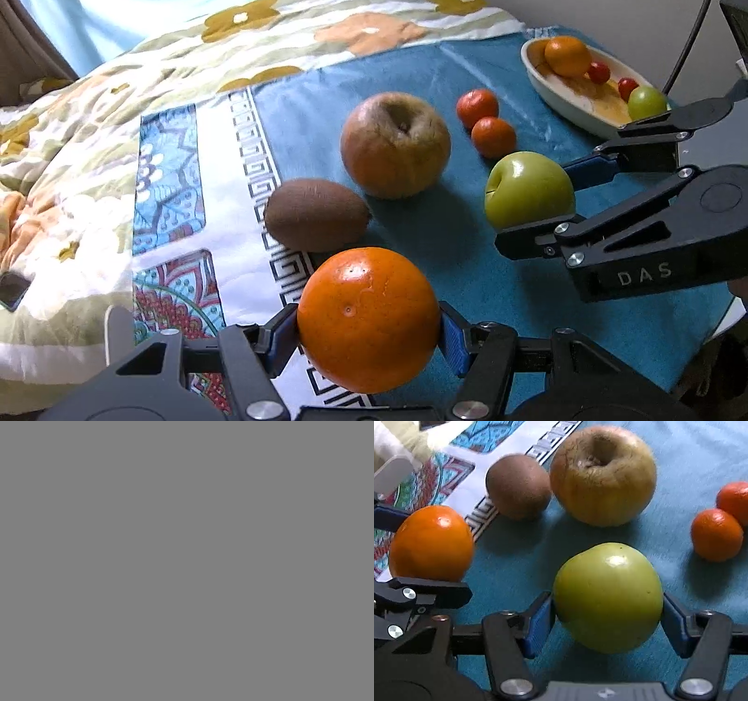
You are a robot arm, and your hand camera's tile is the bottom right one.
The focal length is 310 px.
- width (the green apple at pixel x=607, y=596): 0.046 meters.
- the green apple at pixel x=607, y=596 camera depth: 0.116 meters.
